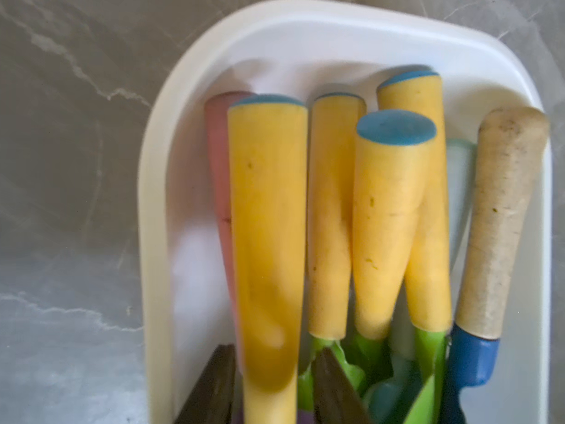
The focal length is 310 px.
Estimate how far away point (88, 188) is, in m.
0.122
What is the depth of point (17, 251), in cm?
11.4
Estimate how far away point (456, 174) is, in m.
0.137
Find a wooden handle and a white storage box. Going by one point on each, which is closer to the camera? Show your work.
Wooden handle: at (513, 131), depth ~ 11.6 cm
White storage box: at (290, 46), depth ~ 9.4 cm
Compare the depths: 9.4 < 11.6
Closer to the camera: white storage box
